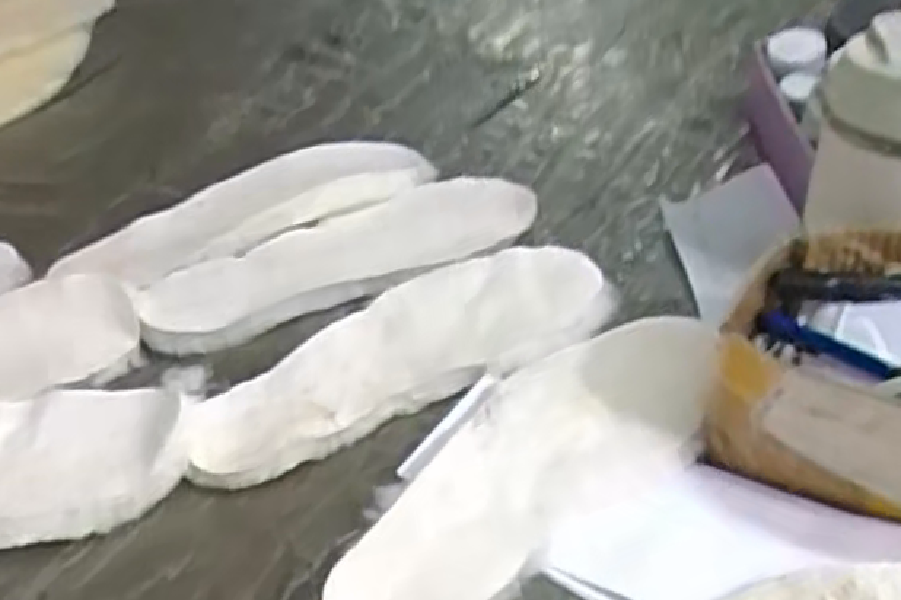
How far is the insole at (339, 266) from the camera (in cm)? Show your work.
Edges: (142, 333), (534, 193)
Actual size ≈ 27.5 cm
Apparent size = √((534 - 142)² + (333 - 193)²) = 416 px
Focal length ≈ 1060 px
Distance from the camera = focal length · actual size / apparent size = 1060 · 27.5 / 416 = 70.1 cm
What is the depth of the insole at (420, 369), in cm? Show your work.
Edges: (186, 450), (596, 263)
Actual size ≈ 26.5 cm
Apparent size = √((596 - 186)² + (450 - 263)²) = 451 px
Distance from the camera = focal length · actual size / apparent size = 1060 · 26.5 / 451 = 62.3 cm
